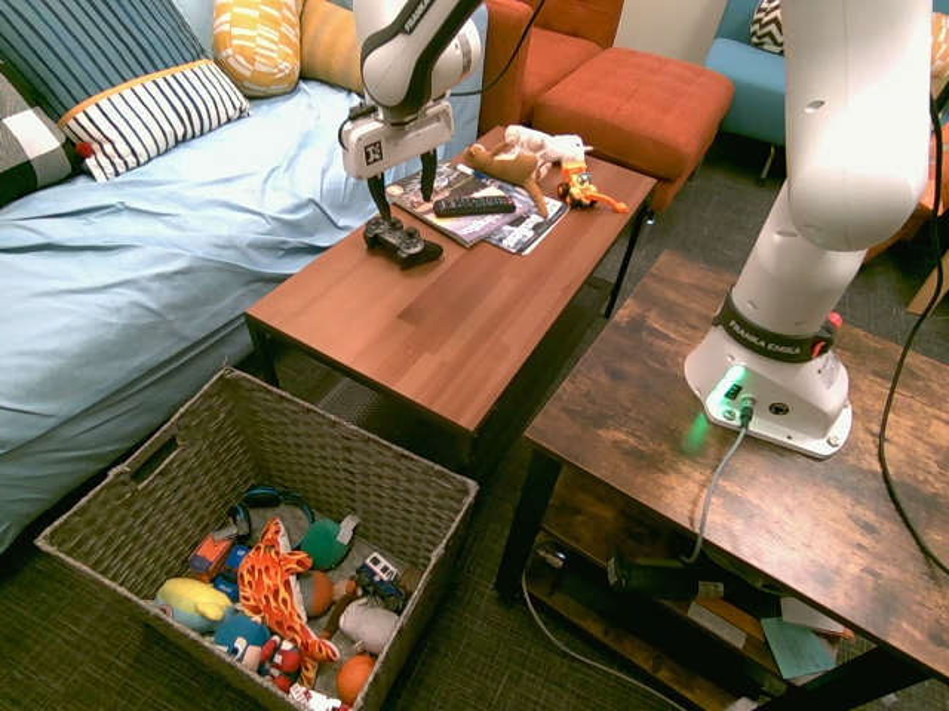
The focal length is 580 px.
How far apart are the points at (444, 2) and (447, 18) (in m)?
0.01
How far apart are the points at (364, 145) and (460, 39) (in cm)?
20.7
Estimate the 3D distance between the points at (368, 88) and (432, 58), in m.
0.10
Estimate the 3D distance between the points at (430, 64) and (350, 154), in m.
0.23
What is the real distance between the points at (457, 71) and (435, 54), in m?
0.09
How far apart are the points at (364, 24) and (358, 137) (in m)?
0.14
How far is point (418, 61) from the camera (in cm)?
66.6
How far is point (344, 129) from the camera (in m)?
0.83
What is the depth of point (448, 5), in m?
0.62
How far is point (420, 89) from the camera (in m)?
0.69
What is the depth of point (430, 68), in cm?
67.5
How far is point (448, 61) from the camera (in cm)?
71.9
